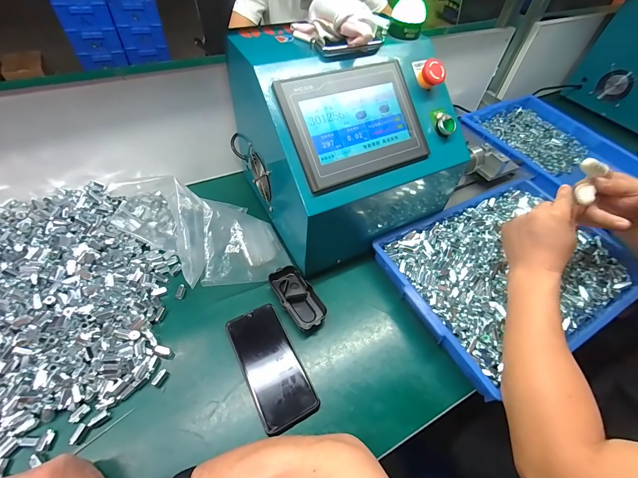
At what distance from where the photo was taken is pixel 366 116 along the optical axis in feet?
1.41

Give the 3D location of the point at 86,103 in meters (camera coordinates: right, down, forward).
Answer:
(-0.347, -0.202, 0.451)

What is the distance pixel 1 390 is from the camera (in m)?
0.37

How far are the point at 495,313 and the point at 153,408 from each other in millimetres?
500

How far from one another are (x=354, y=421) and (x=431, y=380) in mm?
123

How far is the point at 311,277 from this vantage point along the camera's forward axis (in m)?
0.51

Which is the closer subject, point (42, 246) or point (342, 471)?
point (342, 471)

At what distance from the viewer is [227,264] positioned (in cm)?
48.2

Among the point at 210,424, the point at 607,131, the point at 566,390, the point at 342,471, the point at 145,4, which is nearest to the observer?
the point at 342,471

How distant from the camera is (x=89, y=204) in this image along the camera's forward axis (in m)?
0.51

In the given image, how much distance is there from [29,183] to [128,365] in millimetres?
367

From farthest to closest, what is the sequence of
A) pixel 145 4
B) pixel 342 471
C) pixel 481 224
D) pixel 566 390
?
pixel 145 4, pixel 481 224, pixel 566 390, pixel 342 471

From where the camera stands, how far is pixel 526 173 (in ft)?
2.28

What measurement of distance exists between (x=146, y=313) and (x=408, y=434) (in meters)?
0.40

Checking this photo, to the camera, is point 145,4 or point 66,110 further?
point 145,4

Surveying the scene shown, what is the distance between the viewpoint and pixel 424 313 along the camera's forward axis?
1.448 feet

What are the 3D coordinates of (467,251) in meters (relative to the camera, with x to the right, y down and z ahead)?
(0.267, 0.022, 0.545)

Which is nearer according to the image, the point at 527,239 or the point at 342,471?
the point at 342,471

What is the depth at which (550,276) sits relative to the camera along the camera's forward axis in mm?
394

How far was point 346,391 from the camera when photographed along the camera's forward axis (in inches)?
16.66

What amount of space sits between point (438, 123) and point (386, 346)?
13.88 inches

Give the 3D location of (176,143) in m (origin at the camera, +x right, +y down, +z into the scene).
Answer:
(-0.264, -0.178, 0.561)

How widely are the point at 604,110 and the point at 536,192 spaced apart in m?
0.56
